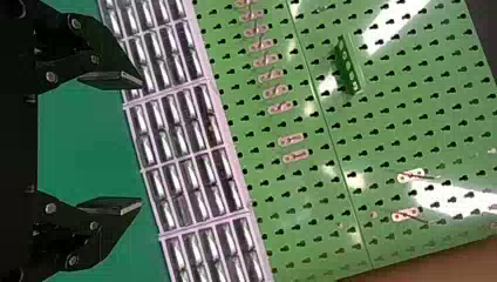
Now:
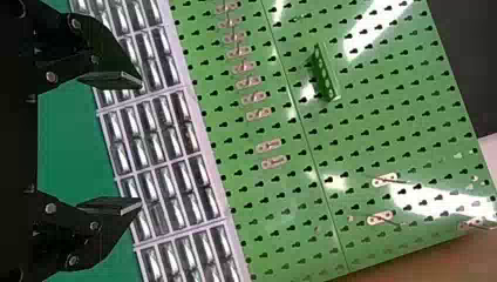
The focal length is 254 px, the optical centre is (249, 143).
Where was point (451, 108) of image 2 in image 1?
[485, 101]
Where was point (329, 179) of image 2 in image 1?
[353, 174]
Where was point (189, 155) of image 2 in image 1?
[212, 148]
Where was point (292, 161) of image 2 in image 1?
[314, 155]
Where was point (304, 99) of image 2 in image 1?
[326, 92]
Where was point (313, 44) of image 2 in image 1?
[337, 35]
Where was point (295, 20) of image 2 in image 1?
[319, 11]
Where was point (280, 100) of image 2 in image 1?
[302, 93]
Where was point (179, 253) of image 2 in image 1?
[203, 244]
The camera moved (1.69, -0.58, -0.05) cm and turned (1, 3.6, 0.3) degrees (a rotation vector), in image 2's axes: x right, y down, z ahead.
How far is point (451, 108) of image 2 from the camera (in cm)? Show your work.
In image 1: (485, 101)
Lens distortion: small
With the camera's turn undone = (485, 101) rotated by (-1, -3.6, -0.3) degrees = (456, 107)
Disparity in x = 456 - 451 = 5 px, too small to triangulate
Depth: about 75.8 cm
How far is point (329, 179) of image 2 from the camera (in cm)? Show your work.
In image 1: (353, 174)
Lens distortion: small
With the camera's turn undone = (353, 174) rotated by (-1, -3.6, -0.3) degrees = (335, 177)
Disparity in x = 335 - 329 = 6 px, too small to triangulate
Depth: about 75.4 cm
